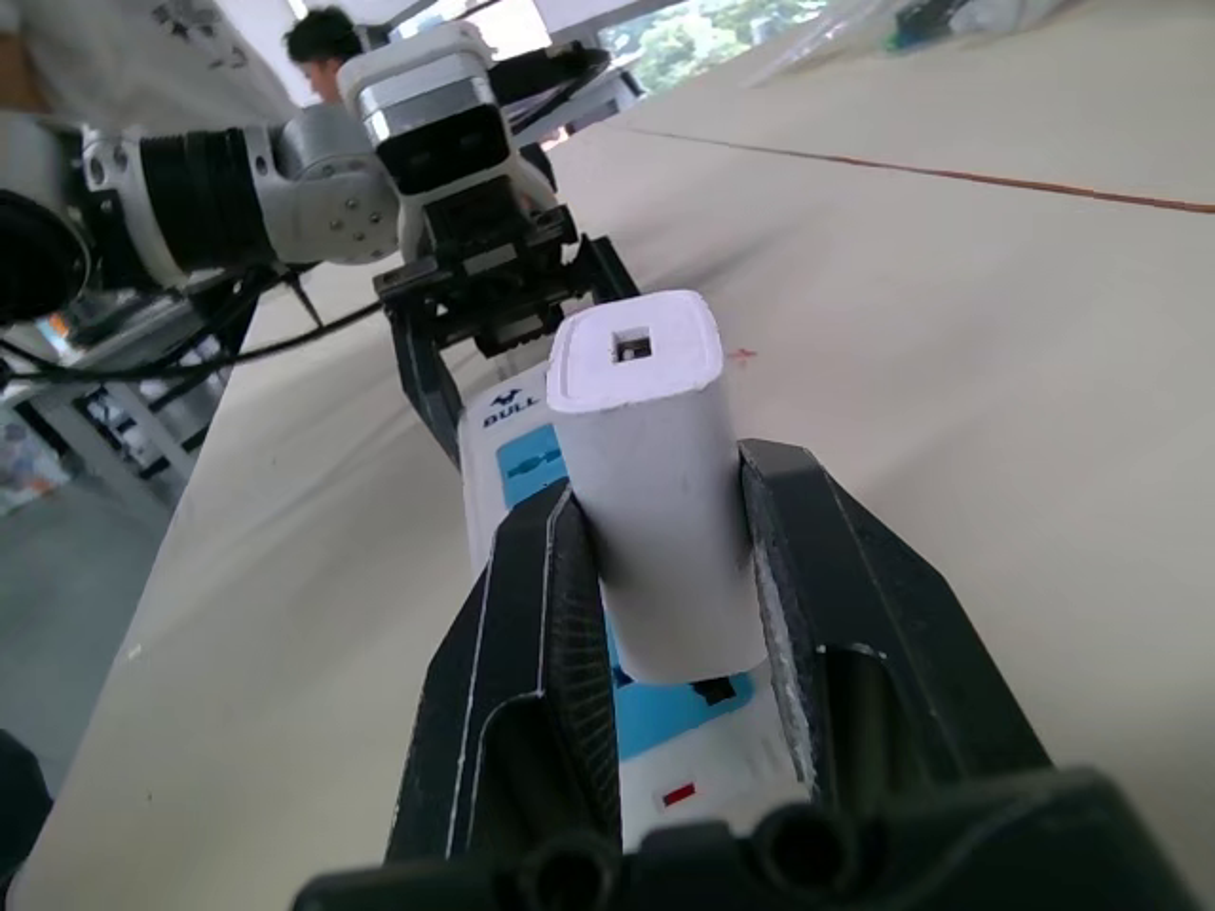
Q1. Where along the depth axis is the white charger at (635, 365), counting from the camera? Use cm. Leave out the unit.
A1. 9.1

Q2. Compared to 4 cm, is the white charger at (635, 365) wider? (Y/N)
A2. N.

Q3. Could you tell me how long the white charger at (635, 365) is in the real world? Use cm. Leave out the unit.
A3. 5.4

